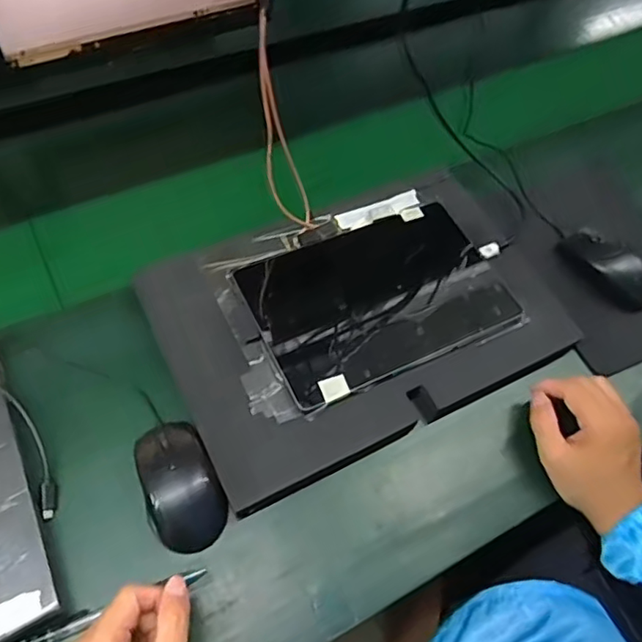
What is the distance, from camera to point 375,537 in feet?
1.625

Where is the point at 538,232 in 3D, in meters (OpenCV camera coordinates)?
(0.254, -0.103, 0.672)

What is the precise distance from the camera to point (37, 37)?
2.396 feet

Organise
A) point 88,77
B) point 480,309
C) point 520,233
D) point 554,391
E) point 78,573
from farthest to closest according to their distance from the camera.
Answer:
point 88,77 → point 520,233 → point 480,309 → point 554,391 → point 78,573

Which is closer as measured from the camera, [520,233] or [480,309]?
[480,309]

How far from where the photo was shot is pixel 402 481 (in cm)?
51.6

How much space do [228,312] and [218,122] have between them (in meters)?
0.297

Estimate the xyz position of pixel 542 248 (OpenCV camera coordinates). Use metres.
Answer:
(0.257, -0.084, 0.668)

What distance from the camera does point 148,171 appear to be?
0.788 m

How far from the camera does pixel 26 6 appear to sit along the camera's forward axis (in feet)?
2.313

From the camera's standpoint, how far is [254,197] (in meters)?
0.754

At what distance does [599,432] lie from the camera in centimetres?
50.0

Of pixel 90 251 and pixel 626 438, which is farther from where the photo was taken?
pixel 90 251

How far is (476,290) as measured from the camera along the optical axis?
0.592m

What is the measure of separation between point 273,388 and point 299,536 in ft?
0.424

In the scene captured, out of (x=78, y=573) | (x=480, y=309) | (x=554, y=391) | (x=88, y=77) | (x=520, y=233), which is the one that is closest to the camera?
(x=78, y=573)

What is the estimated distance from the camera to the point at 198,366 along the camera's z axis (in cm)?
53.9

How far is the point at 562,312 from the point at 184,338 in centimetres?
38.1

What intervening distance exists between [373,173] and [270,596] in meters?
0.460

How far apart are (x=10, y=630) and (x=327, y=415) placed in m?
0.286

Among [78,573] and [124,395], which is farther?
[124,395]

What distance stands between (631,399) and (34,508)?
561 millimetres

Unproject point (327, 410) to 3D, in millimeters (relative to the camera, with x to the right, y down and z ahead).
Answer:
(6, 80, 515)
